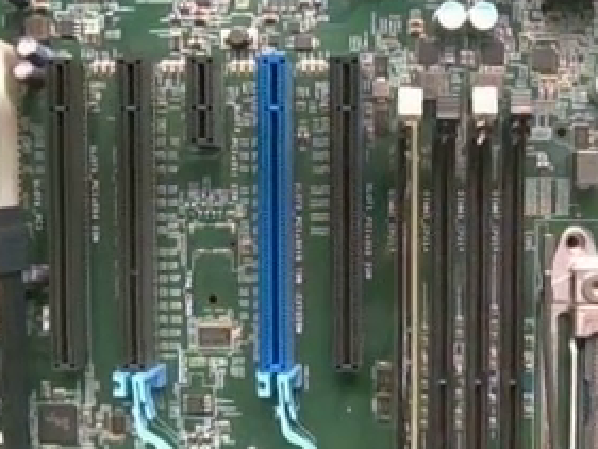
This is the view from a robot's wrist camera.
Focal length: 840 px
**Question:** At what distance from the camera does the end clips at (x=411, y=103) appear? Measure in inches. Just the number.
**Answer:** 8.9

**Question:** Tell me the distance from the viewpoint to the motherboard at (x=216, y=258). Measure in inches. Just the number.
**Answer:** 9.9

**Question:** Range to the ram at (x=411, y=362)? Measure in inches. Just the number.
**Answer:** 9.4

**Question:** Tell me the distance from the viewpoint to the point at (x=75, y=250). Measure in inches. Just the number.
**Answer:** 9.9

**Question:** How far is the point at (x=75, y=250) from the ram at (x=411, y=362)? Measure in inches. Just the number.
**Answer:** 4.1

**Question:** depth of the point at (x=81, y=345)
Measure in inches. Just the number.
**Answer:** 9.9

**Question:** If I'm looking through this camera, how far away is the point at (x=277, y=398)? Measure in inches. Just the number.
**Answer:** 9.8

**Question:** Depth reading at the point at (x=277, y=264)? Measure in inches. Just the number.
**Answer:** 9.6

